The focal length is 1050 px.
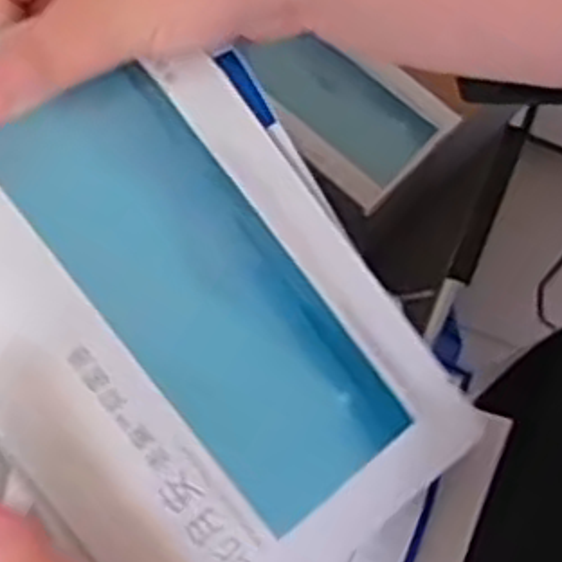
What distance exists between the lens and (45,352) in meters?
0.304

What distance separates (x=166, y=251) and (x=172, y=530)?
0.080 metres

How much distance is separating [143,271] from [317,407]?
2.60 inches

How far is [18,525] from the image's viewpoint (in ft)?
0.893

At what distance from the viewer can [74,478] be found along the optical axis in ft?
1.003

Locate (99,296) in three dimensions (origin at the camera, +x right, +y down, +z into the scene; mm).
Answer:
(-51, 4, 310)

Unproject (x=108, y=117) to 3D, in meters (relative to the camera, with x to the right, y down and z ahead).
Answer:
(-0.050, -0.048, 0.315)

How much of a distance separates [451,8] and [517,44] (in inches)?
1.07

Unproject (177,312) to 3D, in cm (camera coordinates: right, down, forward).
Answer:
(-3.0, 0.9, 31.4)

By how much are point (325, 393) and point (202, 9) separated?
0.119 m

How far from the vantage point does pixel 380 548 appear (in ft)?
1.074

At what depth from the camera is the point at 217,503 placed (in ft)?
1.014

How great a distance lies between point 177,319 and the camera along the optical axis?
314mm

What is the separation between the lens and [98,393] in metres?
0.305

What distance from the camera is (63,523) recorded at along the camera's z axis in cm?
30.5

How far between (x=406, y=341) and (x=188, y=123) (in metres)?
0.094

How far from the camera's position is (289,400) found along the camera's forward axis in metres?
0.318

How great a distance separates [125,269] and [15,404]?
0.048 metres
